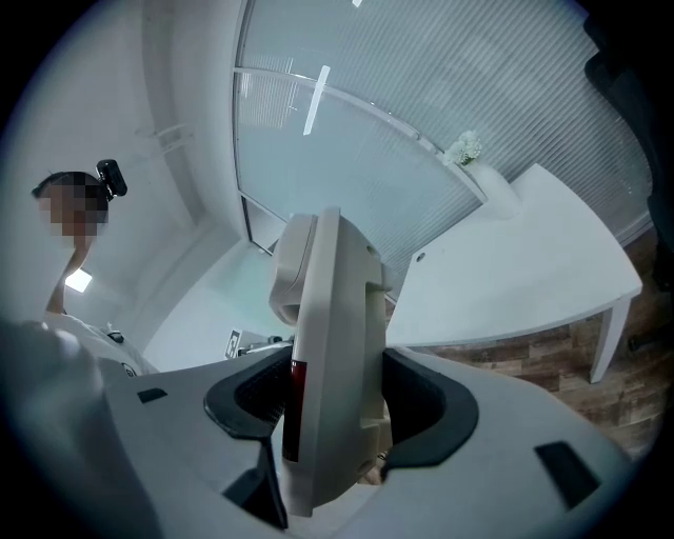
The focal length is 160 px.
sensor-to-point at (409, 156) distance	566 millimetres
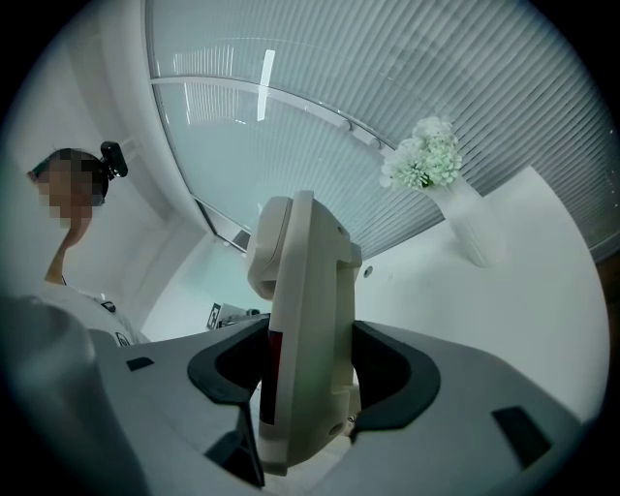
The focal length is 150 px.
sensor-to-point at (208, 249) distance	1790 millimetres
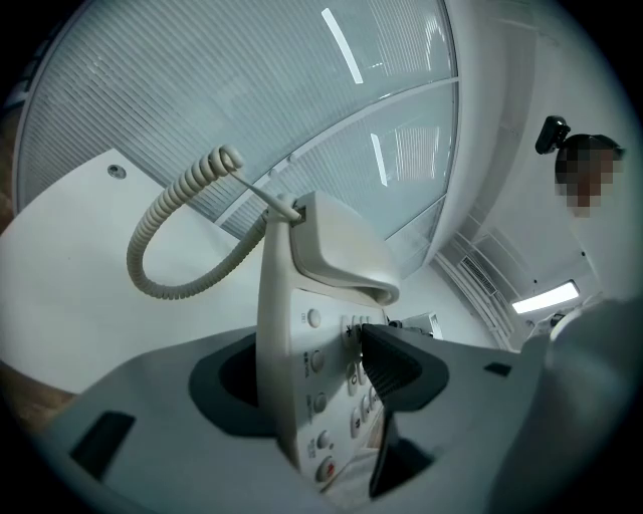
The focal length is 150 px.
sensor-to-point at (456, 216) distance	1852 millimetres
